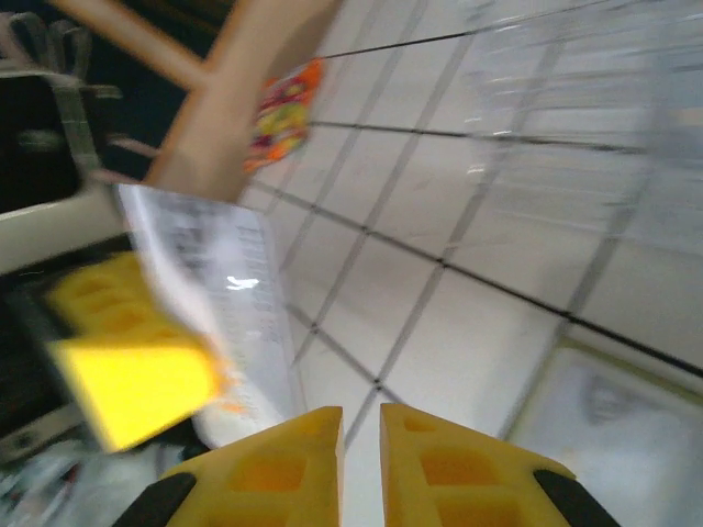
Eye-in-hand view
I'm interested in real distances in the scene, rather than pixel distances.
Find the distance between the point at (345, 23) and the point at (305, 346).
approximately 17.8 inches
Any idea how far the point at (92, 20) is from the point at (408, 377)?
approximately 23.4 inches
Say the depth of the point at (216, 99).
approximately 25.7 inches
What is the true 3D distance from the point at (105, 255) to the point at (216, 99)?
approximately 22.7 inches
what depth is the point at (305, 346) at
approximately 15.5 inches
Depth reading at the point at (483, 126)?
approximately 13.0 inches
